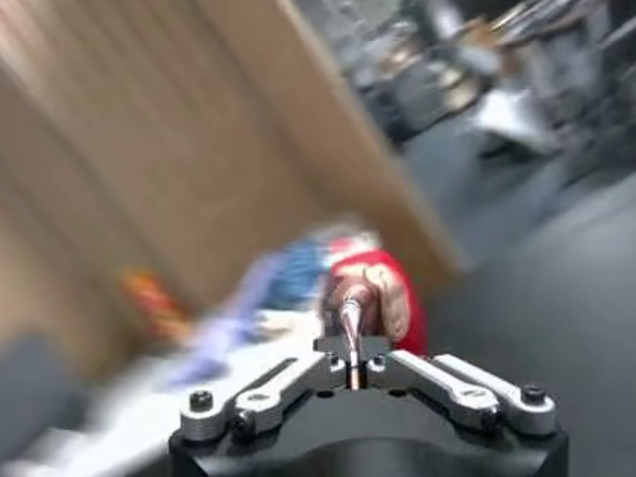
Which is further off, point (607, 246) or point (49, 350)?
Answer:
Point (49, 350) sits farther back.
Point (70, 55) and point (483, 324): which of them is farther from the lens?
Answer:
Probably point (70, 55).
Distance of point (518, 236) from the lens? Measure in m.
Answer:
I'd estimate 2.46 metres.
